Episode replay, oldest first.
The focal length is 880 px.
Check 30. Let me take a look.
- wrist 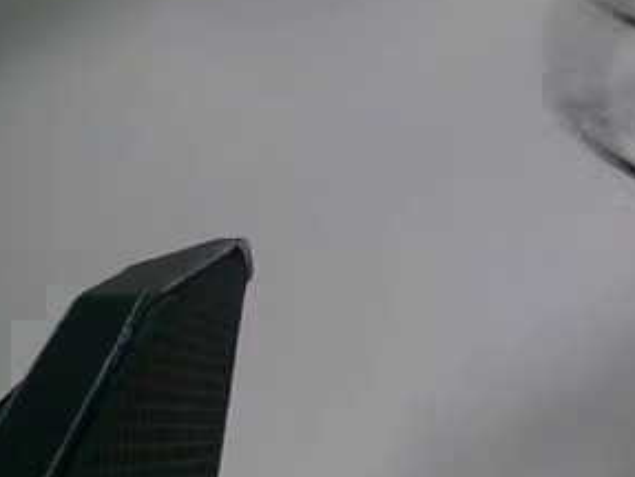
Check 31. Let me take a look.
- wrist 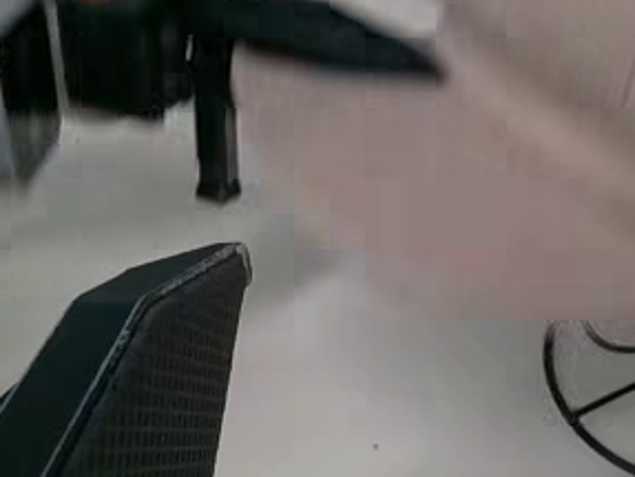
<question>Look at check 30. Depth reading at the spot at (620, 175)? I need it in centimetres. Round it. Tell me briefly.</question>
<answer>Depth: 28 cm.</answer>
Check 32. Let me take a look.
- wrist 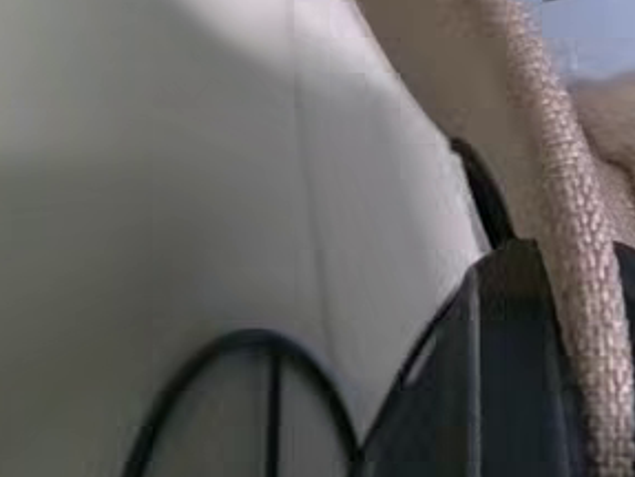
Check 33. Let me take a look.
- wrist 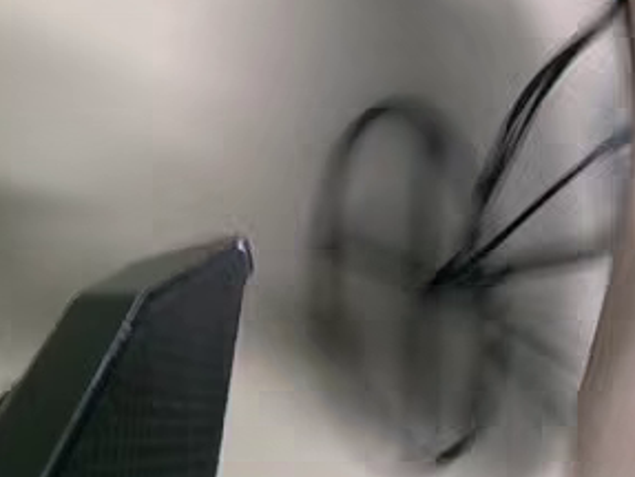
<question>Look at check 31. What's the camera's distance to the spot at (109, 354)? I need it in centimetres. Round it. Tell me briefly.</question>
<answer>Somewhere near 7 cm.</answer>
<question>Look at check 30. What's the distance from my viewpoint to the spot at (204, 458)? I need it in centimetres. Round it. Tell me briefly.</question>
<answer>Looks like 9 cm.</answer>
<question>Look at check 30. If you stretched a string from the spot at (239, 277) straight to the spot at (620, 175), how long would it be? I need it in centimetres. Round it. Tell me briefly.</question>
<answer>Close to 21 cm.</answer>
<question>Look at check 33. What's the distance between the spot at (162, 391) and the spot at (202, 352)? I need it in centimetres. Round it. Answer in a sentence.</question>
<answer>The distance is about 1 cm.</answer>
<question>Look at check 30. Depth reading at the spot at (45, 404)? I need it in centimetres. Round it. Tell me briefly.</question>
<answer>7 cm.</answer>
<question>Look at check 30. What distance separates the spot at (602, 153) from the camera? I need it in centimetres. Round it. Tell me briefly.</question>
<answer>Looks like 29 cm.</answer>
